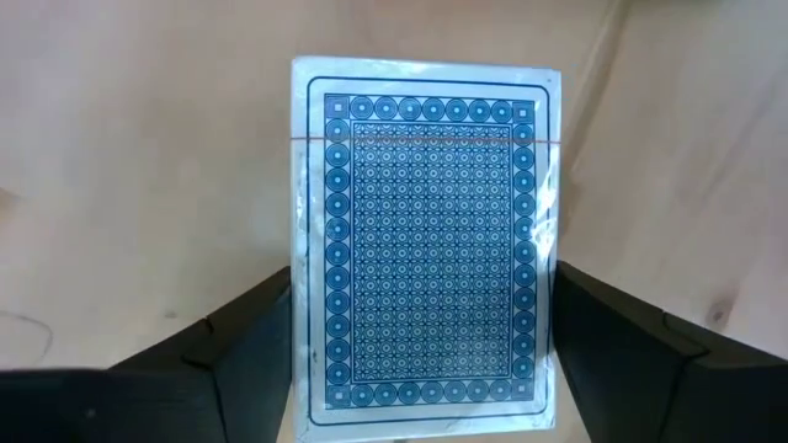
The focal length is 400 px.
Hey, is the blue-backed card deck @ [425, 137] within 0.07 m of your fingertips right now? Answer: yep
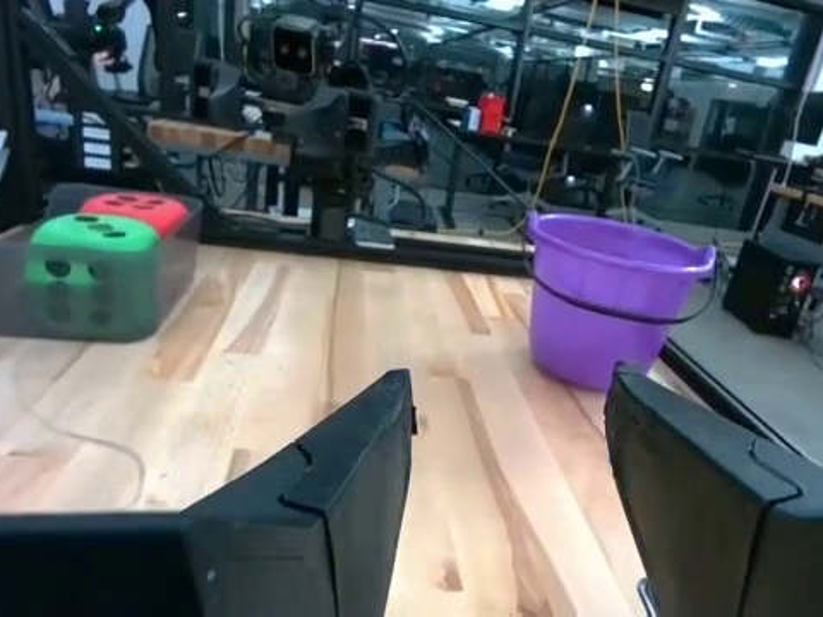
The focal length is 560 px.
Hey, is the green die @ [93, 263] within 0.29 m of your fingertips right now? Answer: nope
